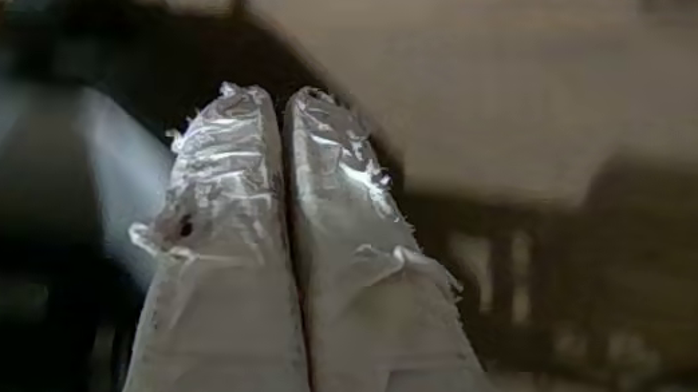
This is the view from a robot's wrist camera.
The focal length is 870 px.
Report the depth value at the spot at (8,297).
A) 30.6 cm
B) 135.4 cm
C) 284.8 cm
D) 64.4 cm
D
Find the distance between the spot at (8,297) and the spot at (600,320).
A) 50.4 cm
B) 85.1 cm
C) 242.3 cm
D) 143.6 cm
A
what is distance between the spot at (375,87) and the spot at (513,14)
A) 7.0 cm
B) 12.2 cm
B
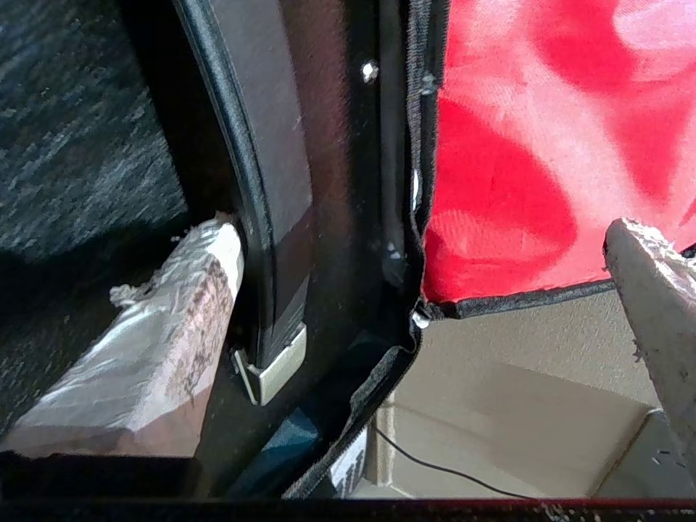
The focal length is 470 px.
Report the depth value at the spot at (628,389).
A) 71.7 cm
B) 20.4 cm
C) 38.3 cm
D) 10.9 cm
C
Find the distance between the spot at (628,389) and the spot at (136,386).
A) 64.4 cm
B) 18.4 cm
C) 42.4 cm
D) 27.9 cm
C
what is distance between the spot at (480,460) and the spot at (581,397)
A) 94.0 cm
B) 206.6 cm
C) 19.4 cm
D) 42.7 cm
C
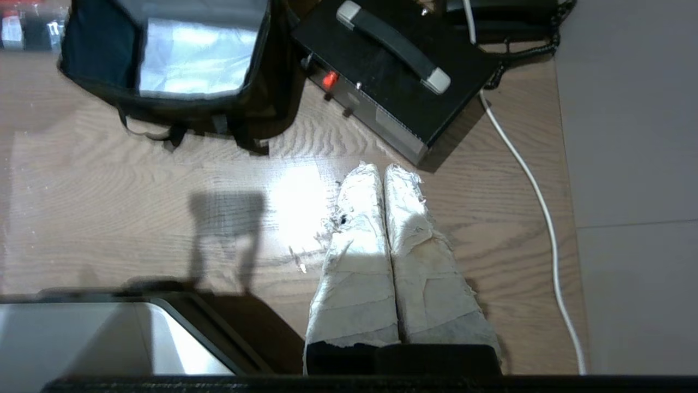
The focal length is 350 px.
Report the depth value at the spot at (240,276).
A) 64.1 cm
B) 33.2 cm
A
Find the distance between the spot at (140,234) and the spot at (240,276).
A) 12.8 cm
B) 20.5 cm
B
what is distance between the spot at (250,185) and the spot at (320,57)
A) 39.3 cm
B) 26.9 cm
B
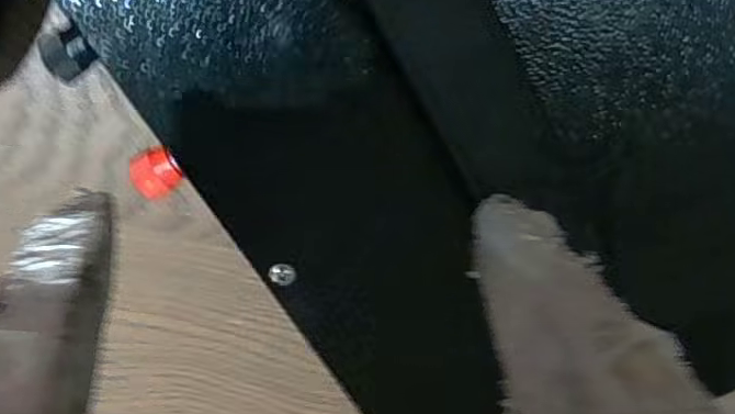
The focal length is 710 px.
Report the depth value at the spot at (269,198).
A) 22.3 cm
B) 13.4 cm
A
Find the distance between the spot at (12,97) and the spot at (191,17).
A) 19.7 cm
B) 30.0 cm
A
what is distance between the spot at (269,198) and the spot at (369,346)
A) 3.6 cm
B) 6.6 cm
B
